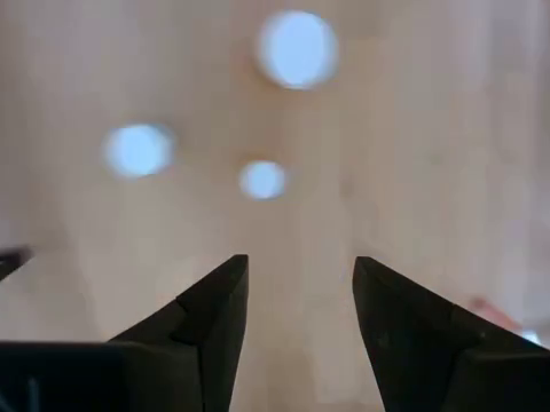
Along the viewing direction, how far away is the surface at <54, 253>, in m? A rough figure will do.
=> About 0.30m from the camera.
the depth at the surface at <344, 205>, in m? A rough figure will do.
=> The camera is 0.33m from the surface at <344, 205>.
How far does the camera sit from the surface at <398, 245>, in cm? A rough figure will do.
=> I'd estimate 34cm.
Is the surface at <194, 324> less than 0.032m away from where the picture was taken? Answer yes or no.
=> No
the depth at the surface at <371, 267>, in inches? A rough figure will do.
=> Roughly 4in.
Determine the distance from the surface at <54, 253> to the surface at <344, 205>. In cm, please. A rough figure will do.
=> Around 25cm.
